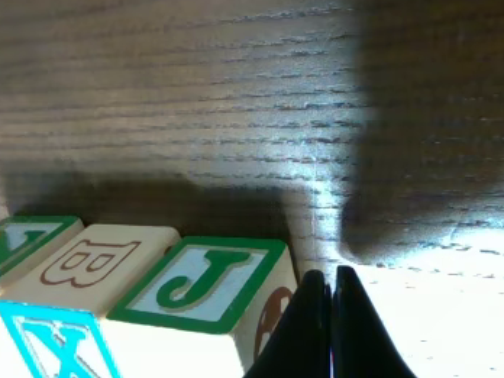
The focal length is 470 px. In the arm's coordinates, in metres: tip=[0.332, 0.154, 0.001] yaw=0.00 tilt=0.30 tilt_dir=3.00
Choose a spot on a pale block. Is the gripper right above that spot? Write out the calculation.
Pale block: pixel (54, 304)
Going straight down, the gripper lands at: (338, 268)
Gap right in the picture ≈ -0.051 m
Gap up in the picture ≈ 0.000 m
Picture right, in the arm's axes = (cos(yaw), sin(yaw)) = (cos(0.00), sin(0.00)) = (1.000, 0.000)
Picture up, in the arm's axes = (-sin(yaw), cos(yaw)) = (0.000, 1.000)
Move = gap right · picture right + gap up · picture up = -0.051 · (1.000, 0.000) + 0.000 · (0.000, 1.000) = (-0.051, 0.000) m
Target = tip + move = (0.332, 0.154) + (-0.051, 0.000) = (0.281, 0.154) m
Length of the move = √((-0.051)² + 0.000²) = 0.051 m
Lined up (within 0.02 m)? 0.051 ≥ 0.02, so no
